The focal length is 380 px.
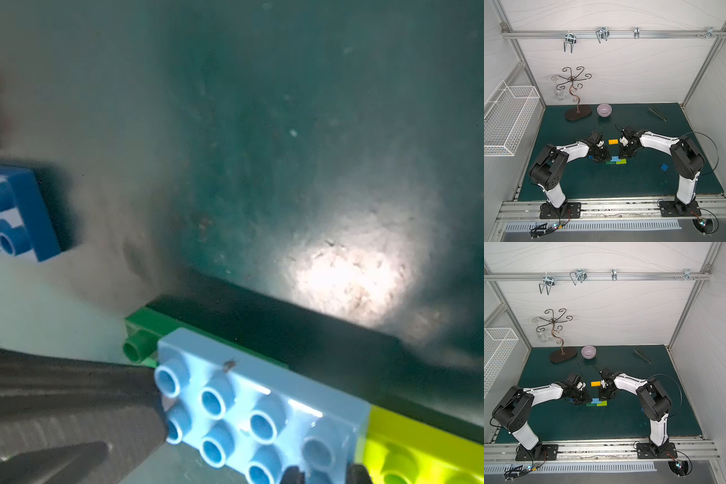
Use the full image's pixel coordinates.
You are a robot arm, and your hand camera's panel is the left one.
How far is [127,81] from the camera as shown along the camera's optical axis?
0.125 m

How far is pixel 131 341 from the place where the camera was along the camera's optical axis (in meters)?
0.135

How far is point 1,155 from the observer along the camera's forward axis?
0.179 m

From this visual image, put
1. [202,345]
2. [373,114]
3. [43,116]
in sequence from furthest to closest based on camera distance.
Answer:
[43,116] > [202,345] > [373,114]

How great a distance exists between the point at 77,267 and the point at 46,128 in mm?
52

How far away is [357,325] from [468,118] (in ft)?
0.182

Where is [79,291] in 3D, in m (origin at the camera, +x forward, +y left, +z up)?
(0.182, 0.069, -0.021)

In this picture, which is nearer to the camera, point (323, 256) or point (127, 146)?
point (323, 256)

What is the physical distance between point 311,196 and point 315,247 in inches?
0.51

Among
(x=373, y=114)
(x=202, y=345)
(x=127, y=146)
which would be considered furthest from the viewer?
(x=127, y=146)

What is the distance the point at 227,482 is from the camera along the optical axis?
0.171m

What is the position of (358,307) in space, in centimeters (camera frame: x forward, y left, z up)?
(10.0, -3.3, -1.7)

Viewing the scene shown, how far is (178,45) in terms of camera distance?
0.358 feet

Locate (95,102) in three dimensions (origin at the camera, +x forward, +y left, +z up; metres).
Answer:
(0.136, 0.045, 0.041)

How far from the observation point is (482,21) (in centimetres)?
6.7

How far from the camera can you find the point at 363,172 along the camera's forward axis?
8.9 cm

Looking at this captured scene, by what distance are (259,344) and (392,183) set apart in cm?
6.8

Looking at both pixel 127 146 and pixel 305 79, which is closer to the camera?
pixel 305 79

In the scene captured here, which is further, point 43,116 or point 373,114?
point 43,116

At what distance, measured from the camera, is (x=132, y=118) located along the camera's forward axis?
12.8 centimetres

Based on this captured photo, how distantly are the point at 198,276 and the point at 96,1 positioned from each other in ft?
0.258

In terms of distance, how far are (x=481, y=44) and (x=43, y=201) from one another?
0.159 meters

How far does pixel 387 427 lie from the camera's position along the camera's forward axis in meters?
0.092
